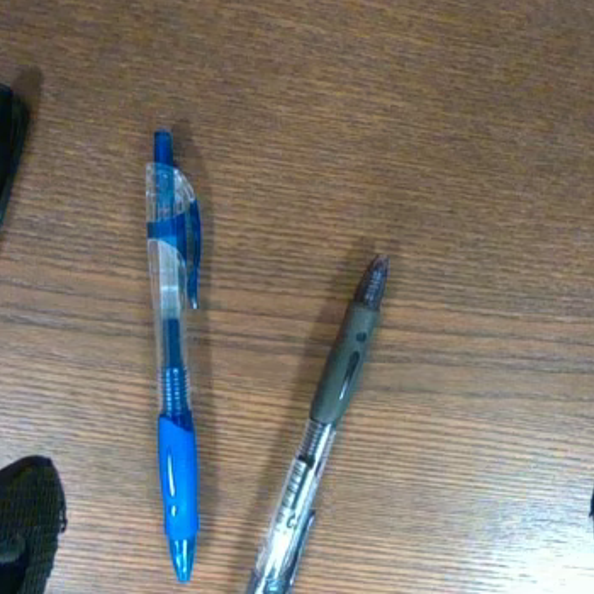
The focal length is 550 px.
Q1. In standard image pixel coordinates, would the check x(the blue pen at <172, 201>) < x(the grey pen at <292, 520>) pass?
1: yes 2: no
A1. 1

Q2. If the picture were flipped upside down, would the grey pen at <292, 520> be above the blue pen at <172, 201>?
1: no 2: yes
A2. 2

Q3. Suppose two grippers wait at opposite side edges of the image. Which one, right or left, has the longer reach to the blue pen at <172, 201>?
1: right 2: left
A3. 1

